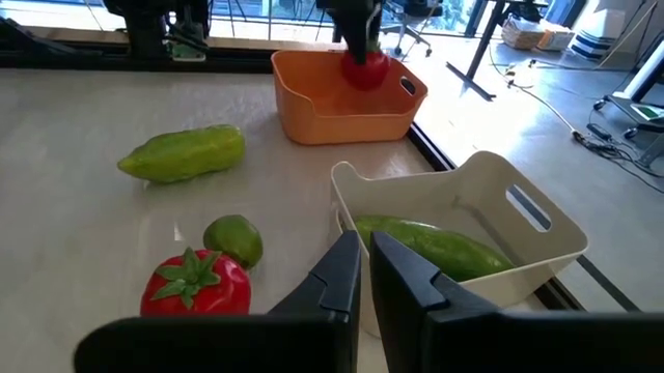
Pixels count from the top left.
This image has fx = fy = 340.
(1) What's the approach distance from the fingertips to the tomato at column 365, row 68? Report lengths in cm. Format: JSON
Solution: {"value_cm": 41.2}
